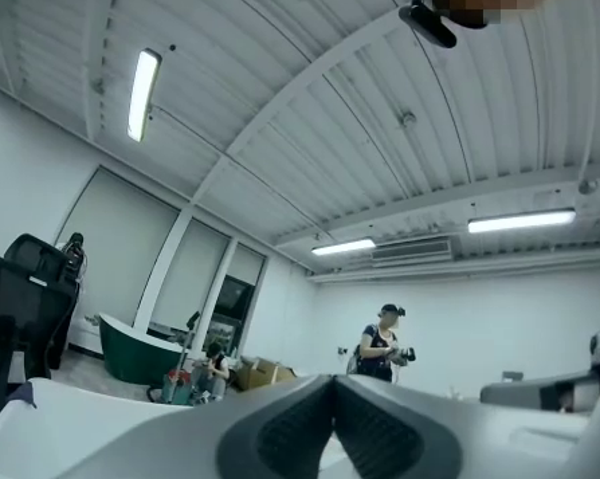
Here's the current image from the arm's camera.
Q: What distance is pixel (175, 313) from the camera at (feet)?
A: 9.3 ft
Q: Depth of pixel (414, 118) from the viewer (feet)?
A: 4.5 ft
Q: camera distance: pixel (253, 125) less than pixel (242, 254)? Reply YES or NO.
A: YES
Q: From the camera, how far is pixel (329, 116) (feet)?
A: 5.4 ft
